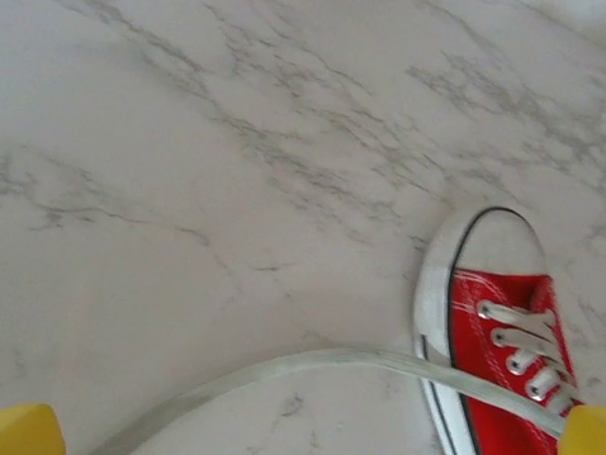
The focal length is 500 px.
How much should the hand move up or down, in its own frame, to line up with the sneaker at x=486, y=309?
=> 7.4 cm down
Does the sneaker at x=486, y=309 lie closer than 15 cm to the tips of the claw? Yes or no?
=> no
